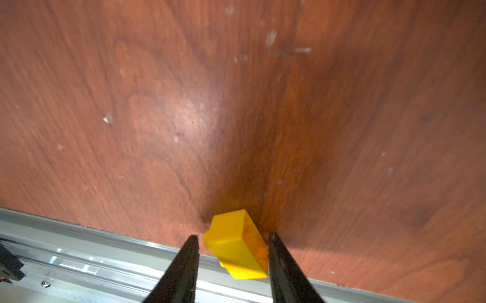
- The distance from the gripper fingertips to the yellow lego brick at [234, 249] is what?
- 18 millimeters
